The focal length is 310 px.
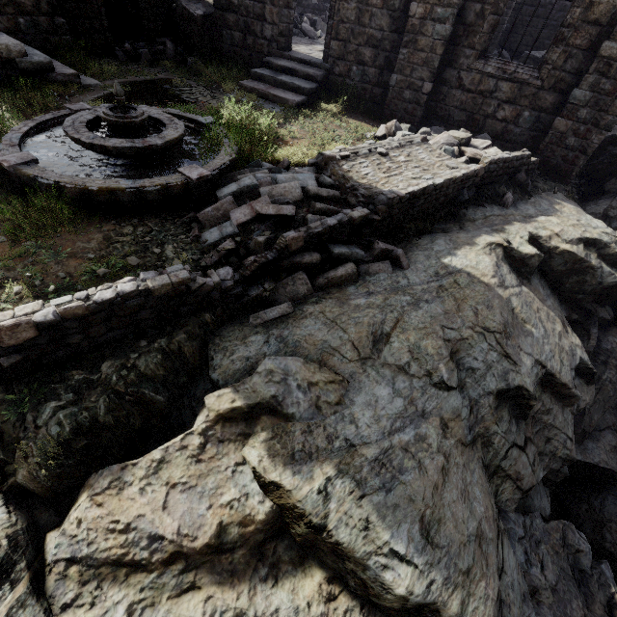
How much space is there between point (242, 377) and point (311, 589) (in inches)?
87.5

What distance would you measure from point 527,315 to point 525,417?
1.84 m

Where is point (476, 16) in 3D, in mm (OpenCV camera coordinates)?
(4656, -8072, 8539)

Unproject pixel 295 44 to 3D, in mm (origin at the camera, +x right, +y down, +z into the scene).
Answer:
(-569, -11518, 13477)

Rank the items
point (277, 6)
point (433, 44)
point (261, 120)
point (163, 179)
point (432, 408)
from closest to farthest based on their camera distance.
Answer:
point (432, 408) → point (163, 179) → point (261, 120) → point (433, 44) → point (277, 6)

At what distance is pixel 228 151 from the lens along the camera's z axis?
250 inches

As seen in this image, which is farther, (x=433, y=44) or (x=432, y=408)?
(x=433, y=44)

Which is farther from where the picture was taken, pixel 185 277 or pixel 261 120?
pixel 261 120

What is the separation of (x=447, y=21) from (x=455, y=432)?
1088 cm

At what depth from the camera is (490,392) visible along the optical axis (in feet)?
14.9

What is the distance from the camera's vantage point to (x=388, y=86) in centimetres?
1054

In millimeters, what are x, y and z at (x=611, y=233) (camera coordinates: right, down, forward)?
(7690, -1895, 7824)

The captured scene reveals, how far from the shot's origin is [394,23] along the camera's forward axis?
9.49 m

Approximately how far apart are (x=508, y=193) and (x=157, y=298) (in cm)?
853

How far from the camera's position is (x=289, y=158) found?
23.9 ft

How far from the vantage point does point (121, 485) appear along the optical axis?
2.94m

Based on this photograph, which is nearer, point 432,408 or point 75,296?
point 75,296

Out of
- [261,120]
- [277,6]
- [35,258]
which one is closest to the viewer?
[35,258]

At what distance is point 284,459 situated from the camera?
312 cm

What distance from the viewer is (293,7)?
10.9 meters

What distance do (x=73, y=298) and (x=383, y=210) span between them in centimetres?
467

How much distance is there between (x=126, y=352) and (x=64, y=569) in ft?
6.43

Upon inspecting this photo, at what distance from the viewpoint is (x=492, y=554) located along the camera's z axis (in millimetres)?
3375
